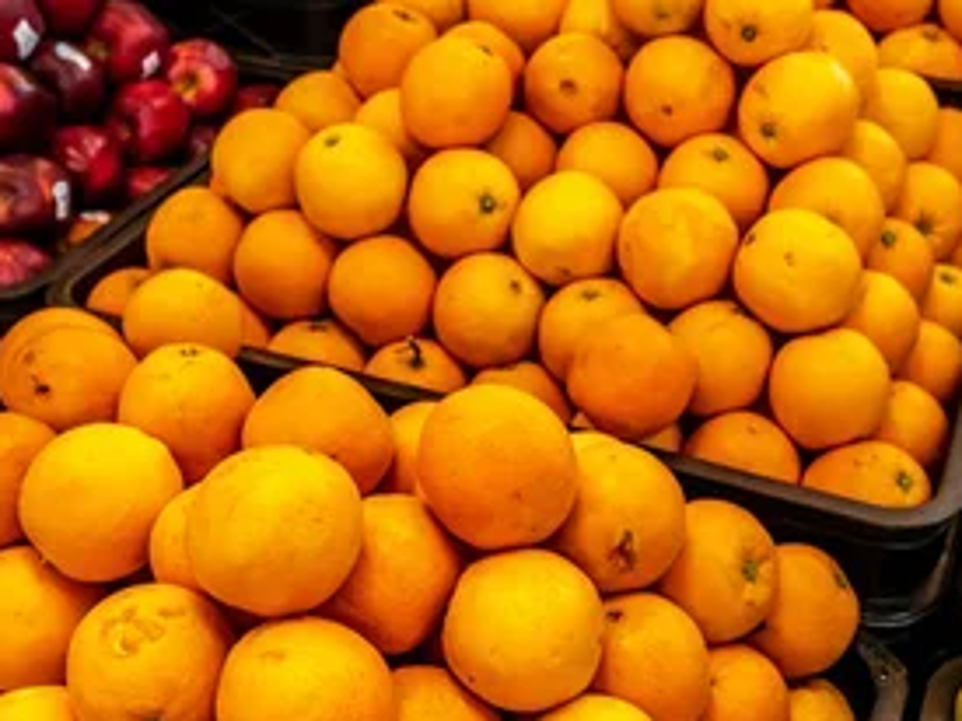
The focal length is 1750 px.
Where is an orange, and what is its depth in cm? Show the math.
Location: (264, 533)
Opposite edges: (152, 554), (362, 512)
Span in pixels = sqrt((362 - 152)^2 + (554 - 512)^2) = 214 px
Physical span: about 7.9 cm
Depth = focal length * physical span / span in pixels = 1750 * 7.9 / 214 = 64.6 cm
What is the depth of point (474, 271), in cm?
94.8
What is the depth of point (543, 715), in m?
0.696
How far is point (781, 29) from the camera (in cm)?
96.0
